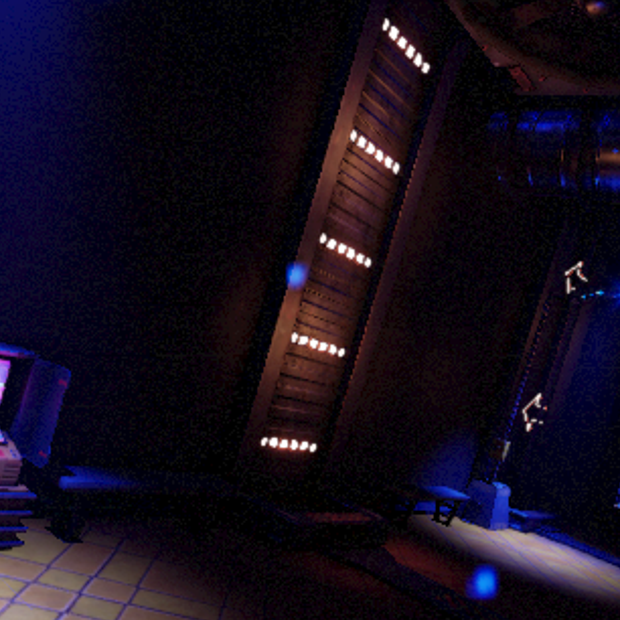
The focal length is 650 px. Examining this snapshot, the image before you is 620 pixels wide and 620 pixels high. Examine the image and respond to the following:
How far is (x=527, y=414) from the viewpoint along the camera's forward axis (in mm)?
17657

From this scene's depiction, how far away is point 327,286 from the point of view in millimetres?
10987

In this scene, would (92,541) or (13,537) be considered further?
(92,541)

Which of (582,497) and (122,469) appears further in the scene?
(582,497)

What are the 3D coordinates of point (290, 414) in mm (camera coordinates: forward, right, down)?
(10850, -284, 1803)

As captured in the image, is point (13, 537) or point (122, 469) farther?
point (122, 469)

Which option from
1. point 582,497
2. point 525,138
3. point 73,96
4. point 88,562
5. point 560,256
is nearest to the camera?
point 88,562

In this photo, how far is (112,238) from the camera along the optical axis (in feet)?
27.7

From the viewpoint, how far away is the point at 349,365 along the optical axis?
1158cm

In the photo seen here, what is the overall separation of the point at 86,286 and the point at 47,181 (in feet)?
4.07

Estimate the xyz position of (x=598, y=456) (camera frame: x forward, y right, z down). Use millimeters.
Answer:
(24820, 11839, 6010)

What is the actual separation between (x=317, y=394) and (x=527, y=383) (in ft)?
27.8

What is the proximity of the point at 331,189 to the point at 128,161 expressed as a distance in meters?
3.16

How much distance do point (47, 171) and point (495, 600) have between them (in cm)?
821

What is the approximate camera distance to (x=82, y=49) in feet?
26.0

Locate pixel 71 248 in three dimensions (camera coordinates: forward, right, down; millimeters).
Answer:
(8121, -2729, -646)

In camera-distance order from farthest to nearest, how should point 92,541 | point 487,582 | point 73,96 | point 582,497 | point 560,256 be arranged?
point 582,497 > point 560,256 > point 487,582 > point 73,96 > point 92,541

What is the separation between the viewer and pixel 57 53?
7750 millimetres

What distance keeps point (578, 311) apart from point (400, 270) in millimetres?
8134

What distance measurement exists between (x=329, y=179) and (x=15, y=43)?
174 inches

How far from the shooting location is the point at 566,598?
10.1 metres

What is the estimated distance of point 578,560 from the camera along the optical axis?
1358cm

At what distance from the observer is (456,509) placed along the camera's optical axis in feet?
44.3
